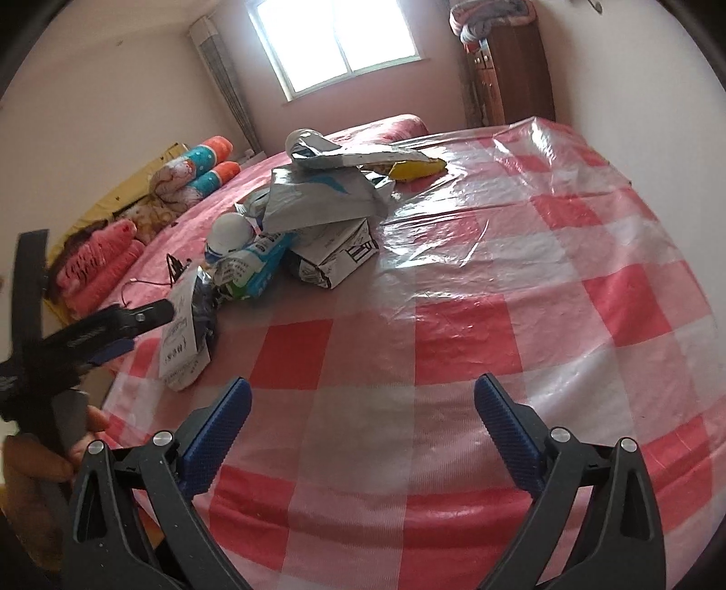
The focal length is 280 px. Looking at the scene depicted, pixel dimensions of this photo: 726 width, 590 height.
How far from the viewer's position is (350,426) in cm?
12.9

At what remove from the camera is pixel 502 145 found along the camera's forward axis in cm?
30.5

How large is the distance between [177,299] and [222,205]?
1.09m

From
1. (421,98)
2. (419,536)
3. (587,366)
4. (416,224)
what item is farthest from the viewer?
(421,98)

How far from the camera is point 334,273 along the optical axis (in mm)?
211

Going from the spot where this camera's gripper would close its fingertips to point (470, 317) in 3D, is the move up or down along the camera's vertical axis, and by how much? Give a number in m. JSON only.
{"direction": "up", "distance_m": 0.027}

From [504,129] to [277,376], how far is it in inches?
17.84

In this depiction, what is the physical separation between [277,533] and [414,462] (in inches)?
3.03

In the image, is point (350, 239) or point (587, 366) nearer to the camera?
point (587, 366)

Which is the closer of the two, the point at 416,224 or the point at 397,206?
the point at 416,224

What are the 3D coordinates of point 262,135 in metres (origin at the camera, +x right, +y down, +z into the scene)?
(-1.147, -1.846, 2.580)

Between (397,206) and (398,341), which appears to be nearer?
(398,341)

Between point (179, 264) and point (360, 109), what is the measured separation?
8.256 ft

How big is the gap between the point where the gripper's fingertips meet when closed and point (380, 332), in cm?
4.1

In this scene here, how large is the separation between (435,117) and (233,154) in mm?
2079

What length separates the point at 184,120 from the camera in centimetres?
194.5

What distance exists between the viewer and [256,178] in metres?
1.28

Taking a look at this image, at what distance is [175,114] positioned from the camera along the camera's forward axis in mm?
1835

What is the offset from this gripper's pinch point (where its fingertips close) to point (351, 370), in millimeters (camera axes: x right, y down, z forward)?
(-9, 2, 24)

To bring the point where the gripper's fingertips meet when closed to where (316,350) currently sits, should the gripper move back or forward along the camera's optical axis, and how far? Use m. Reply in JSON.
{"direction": "forward", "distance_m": 0.042}

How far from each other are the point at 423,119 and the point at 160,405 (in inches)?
107.17

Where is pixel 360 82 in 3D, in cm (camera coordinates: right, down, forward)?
(-5.2, -202.5, 201.5)

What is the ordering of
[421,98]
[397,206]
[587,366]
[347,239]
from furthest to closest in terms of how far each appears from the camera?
1. [421,98]
2. [397,206]
3. [347,239]
4. [587,366]

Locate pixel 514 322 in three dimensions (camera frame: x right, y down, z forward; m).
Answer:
(0.082, 0.012, 0.139)

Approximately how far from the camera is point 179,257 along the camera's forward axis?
0.85 metres

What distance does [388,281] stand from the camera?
19.4 centimetres

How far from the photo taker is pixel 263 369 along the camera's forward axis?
17.4 cm
